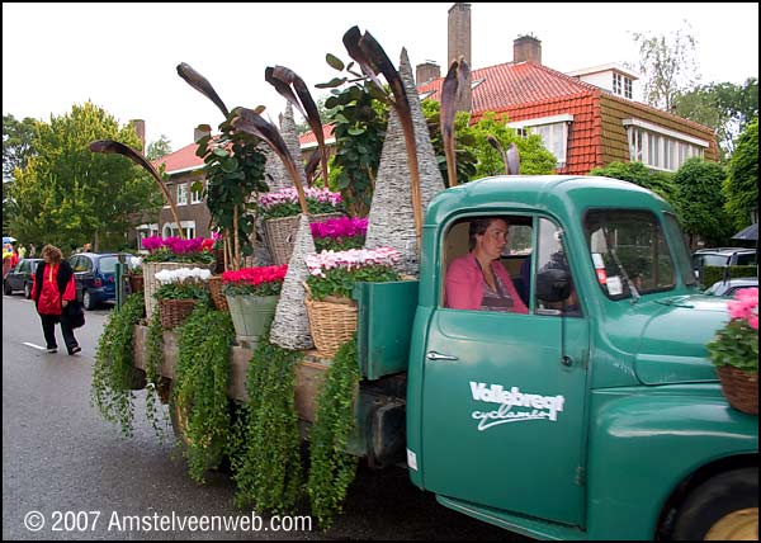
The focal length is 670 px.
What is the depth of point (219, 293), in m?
4.83
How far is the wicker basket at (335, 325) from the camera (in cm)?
375.8
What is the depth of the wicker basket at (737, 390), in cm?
250.8
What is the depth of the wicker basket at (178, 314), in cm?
496.1
